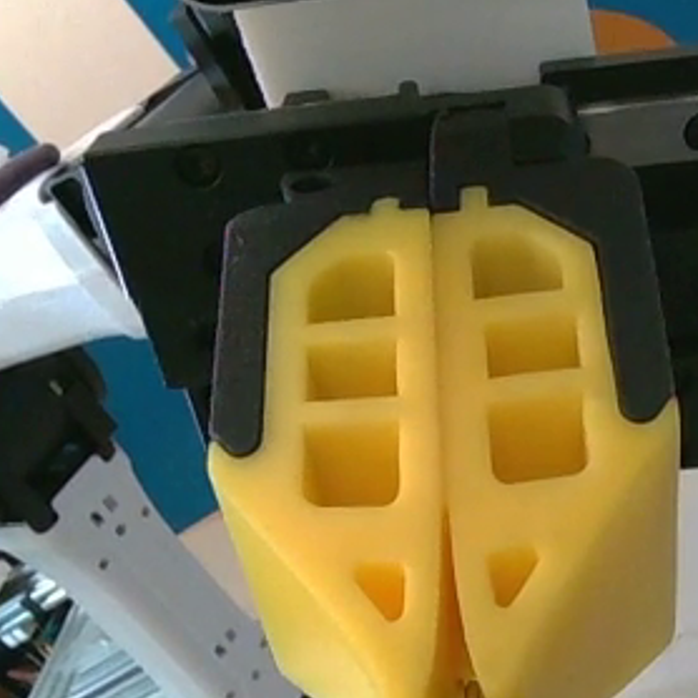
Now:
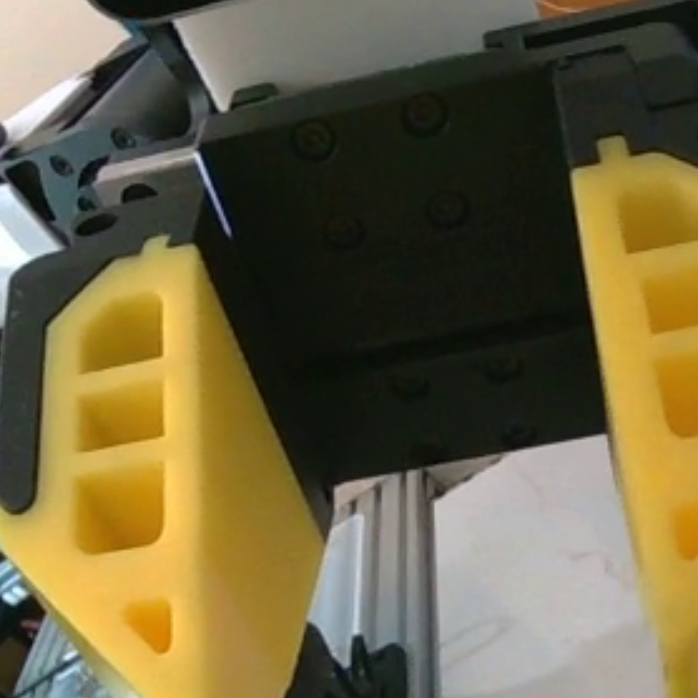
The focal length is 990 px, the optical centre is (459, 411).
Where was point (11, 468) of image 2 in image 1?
moved
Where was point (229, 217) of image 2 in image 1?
moved
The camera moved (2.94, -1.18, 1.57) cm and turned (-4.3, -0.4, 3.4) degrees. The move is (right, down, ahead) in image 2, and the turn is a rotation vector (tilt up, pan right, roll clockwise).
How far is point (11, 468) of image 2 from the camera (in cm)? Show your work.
Match in image 1: it moved, so can't triangulate
Depth ≈ 11.3 cm
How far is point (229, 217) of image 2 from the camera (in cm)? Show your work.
Match in image 1: it moved, so can't triangulate
Depth ≈ 14.4 cm
